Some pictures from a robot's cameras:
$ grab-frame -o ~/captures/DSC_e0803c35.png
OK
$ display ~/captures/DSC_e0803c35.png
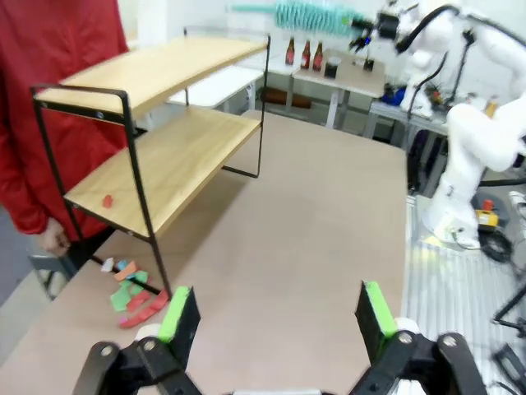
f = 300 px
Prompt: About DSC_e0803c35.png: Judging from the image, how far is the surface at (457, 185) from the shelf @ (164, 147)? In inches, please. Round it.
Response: I'd say 30 in.

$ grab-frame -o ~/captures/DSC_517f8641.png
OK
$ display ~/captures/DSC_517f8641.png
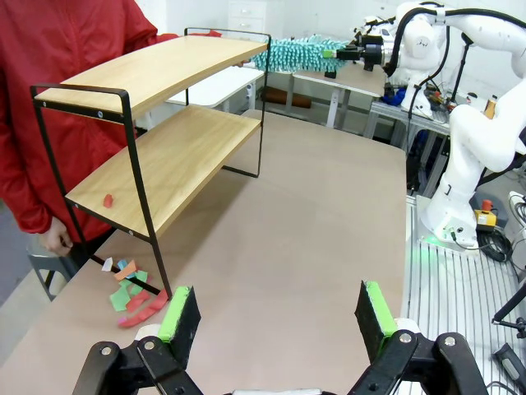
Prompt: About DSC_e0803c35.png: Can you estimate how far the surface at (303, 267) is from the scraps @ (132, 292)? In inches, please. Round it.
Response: 13 in or so.

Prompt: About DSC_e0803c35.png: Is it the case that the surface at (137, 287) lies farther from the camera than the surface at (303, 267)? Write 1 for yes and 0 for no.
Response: 0

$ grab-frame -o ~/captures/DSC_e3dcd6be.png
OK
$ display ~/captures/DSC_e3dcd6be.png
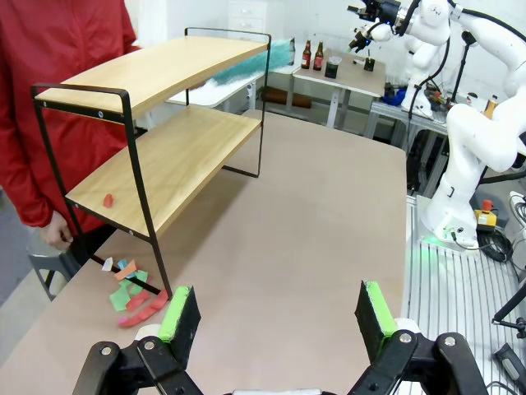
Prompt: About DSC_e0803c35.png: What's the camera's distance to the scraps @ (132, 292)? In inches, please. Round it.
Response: About 19 in from the camera.

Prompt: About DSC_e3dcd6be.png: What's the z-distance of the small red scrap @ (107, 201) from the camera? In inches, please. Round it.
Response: The depth is 17 in.

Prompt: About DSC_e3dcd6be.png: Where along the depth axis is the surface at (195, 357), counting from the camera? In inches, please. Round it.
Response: 16 in.

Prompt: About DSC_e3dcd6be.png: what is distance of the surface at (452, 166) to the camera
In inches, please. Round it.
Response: The camera is 29 in from the surface at (452, 166).

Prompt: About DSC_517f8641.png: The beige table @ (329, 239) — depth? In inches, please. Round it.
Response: About 25 in from the camera.

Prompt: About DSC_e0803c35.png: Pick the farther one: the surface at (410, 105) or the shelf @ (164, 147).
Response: The surface at (410, 105) lies farther out.

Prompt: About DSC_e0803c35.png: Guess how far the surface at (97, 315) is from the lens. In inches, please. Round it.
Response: Depth: 17 in.

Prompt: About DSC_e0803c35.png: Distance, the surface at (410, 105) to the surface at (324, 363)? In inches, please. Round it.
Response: The distance is about 69 in.

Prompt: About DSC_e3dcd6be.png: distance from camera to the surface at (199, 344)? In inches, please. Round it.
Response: It's roughly 17 in from the lens.

